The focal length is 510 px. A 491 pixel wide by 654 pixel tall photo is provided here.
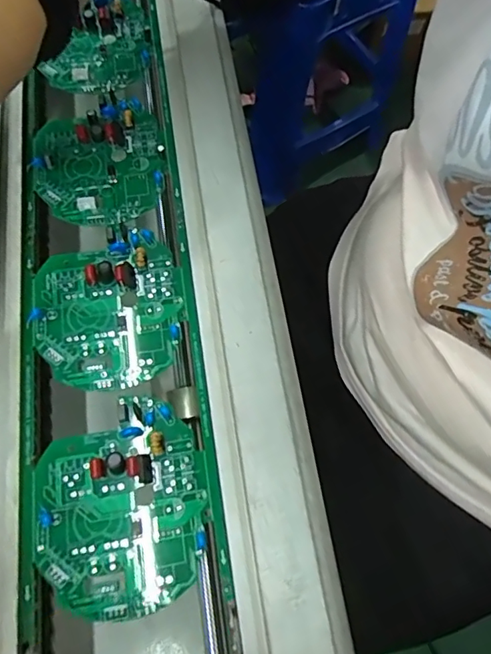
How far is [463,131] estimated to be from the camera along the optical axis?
0.240 m

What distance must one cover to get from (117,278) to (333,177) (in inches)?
40.45

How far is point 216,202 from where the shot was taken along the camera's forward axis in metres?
0.310

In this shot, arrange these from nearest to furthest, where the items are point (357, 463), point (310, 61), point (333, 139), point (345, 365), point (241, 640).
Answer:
point (241, 640) < point (345, 365) < point (357, 463) < point (310, 61) < point (333, 139)

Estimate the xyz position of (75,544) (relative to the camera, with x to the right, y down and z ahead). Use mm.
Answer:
(-81, 103, 251)

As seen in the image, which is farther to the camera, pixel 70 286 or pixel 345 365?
pixel 345 365

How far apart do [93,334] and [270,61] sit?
2.207 feet

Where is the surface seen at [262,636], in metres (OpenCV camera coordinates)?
(0.008, 0.139, 0.241)

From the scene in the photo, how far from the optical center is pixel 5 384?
268 millimetres

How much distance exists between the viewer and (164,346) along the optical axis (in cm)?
28.5

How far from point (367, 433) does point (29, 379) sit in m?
0.368

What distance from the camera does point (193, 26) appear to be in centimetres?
35.1

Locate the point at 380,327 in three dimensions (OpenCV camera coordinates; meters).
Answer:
(0.095, -0.001, 0.359)

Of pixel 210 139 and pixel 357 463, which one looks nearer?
pixel 210 139

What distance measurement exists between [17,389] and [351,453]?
36.4cm

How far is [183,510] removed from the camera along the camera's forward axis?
0.851ft

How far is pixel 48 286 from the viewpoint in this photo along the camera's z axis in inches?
11.40

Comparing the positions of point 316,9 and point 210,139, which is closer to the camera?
point 210,139

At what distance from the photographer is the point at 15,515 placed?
25.3 centimetres

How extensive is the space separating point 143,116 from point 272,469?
241 millimetres

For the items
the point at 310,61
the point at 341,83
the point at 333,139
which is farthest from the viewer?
the point at 341,83

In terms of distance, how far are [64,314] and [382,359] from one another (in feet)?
0.706

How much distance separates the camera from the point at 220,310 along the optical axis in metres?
0.285
